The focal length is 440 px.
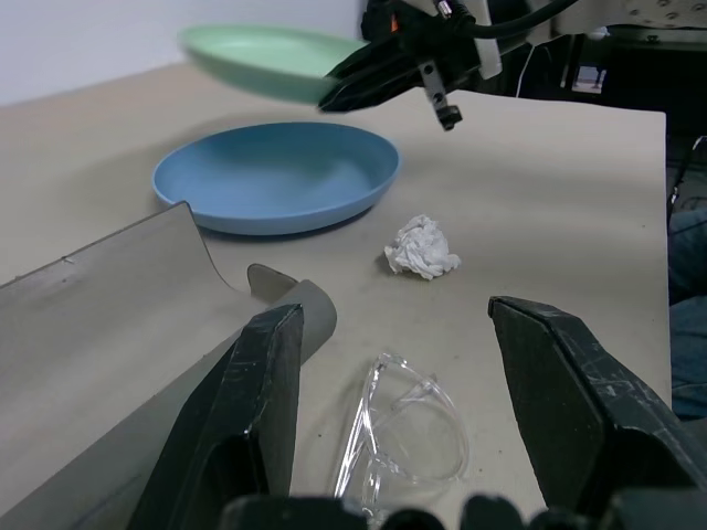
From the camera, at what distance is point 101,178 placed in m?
0.360

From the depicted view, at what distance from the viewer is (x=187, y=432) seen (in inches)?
2.42

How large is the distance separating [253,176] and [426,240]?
0.175 m

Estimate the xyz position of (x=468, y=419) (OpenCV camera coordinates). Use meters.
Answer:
(0.048, 0.062, 0.179)

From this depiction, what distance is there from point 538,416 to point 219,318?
6.97 inches

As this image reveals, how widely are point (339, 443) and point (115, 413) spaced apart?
94 mm

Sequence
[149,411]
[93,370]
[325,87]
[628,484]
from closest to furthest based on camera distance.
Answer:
[628,484] < [149,411] < [93,370] < [325,87]

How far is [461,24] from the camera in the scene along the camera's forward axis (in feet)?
0.790

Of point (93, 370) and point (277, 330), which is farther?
point (93, 370)

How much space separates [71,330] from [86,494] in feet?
0.301

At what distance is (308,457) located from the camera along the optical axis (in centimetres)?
16.6

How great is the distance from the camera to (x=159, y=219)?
21.7 centimetres

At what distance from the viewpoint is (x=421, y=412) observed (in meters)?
0.182

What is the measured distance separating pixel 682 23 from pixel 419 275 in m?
0.217

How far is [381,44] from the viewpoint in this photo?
0.277m

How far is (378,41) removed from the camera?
0.932 feet

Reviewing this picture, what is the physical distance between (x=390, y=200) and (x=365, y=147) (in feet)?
0.234

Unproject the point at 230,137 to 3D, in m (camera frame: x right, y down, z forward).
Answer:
(-0.110, -0.119, 0.394)

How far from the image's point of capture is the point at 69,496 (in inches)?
4.96

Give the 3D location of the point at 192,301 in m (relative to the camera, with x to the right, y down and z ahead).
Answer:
(-0.085, 0.018, 0.233)

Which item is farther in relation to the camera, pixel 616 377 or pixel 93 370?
pixel 93 370

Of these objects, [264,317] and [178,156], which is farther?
[178,156]

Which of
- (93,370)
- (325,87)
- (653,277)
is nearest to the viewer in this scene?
(93,370)
